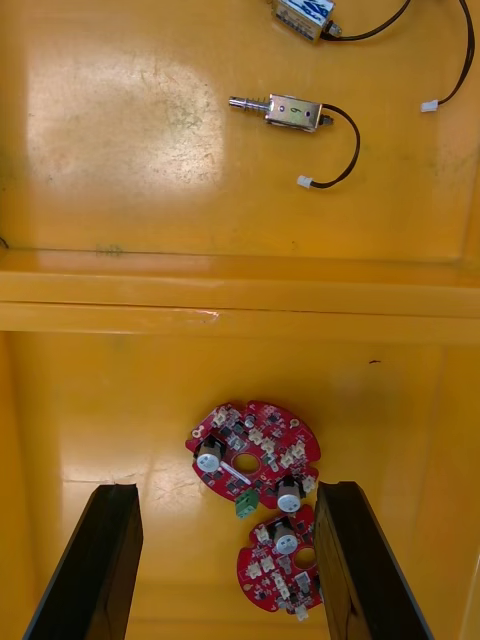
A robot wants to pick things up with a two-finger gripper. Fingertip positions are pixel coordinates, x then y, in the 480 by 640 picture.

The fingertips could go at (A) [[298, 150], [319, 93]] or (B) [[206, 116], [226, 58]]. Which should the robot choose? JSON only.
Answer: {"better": "A", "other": "misses"}

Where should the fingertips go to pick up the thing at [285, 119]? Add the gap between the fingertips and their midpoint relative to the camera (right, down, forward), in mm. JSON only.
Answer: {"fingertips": [[265, 144], [280, 78]], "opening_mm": 37, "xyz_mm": [25, -116, 230]}

